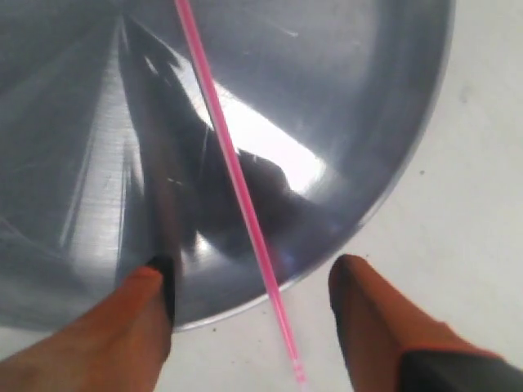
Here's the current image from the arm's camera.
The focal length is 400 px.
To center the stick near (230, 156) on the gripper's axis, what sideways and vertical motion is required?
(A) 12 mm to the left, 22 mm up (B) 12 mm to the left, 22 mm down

(A) 12 mm to the left, 22 mm up

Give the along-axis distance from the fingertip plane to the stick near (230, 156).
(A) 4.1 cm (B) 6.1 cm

(B) 6.1 cm

